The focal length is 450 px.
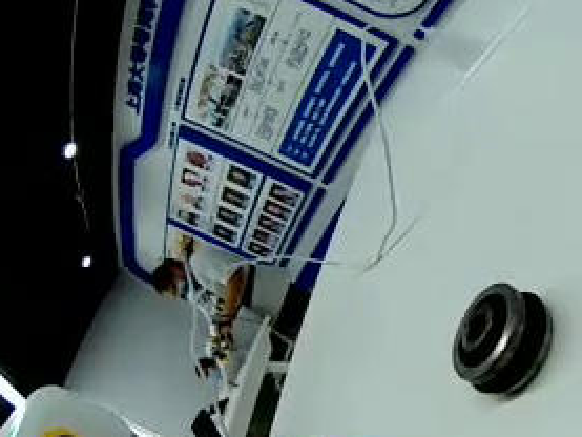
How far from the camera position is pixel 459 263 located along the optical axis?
25.9 cm

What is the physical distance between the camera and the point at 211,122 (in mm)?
3074

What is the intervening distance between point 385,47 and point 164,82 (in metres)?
1.545

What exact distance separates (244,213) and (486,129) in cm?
334.9

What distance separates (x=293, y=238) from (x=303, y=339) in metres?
2.936

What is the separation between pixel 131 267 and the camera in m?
4.987

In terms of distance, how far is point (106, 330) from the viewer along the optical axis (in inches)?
185.20

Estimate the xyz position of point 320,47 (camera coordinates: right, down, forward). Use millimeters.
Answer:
(104, -967, 2399)

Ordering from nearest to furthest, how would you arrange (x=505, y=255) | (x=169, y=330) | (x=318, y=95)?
(x=505, y=255) → (x=318, y=95) → (x=169, y=330)

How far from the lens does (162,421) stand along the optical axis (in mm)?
4198

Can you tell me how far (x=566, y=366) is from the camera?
0.123 m

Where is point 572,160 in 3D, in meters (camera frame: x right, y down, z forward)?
(0.131, -0.034, 0.182)

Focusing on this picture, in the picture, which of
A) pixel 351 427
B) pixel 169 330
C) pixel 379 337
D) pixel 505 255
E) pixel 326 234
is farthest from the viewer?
pixel 169 330

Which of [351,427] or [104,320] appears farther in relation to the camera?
[104,320]

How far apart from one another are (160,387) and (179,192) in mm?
2088

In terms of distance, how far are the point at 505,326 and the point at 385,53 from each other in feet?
7.816

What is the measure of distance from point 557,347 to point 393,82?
245.3 cm

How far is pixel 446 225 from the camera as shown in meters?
0.314

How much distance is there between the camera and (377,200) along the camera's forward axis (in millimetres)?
631

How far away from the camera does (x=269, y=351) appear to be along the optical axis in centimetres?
224.7

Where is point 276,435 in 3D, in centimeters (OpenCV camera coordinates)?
(-3.6, 31.7, 61.1)

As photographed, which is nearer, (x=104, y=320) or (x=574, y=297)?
(x=574, y=297)

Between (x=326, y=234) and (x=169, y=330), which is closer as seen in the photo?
(x=326, y=234)
